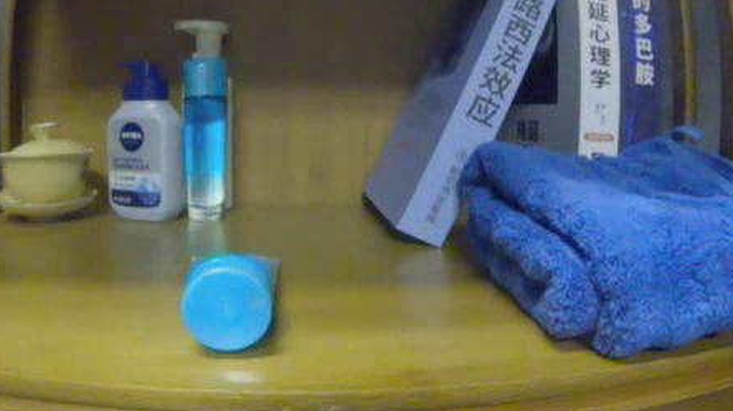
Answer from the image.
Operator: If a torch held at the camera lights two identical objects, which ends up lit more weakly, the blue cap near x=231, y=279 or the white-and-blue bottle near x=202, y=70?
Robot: the white-and-blue bottle
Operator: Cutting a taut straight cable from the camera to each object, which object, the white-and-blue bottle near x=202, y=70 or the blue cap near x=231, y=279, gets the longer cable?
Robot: the white-and-blue bottle
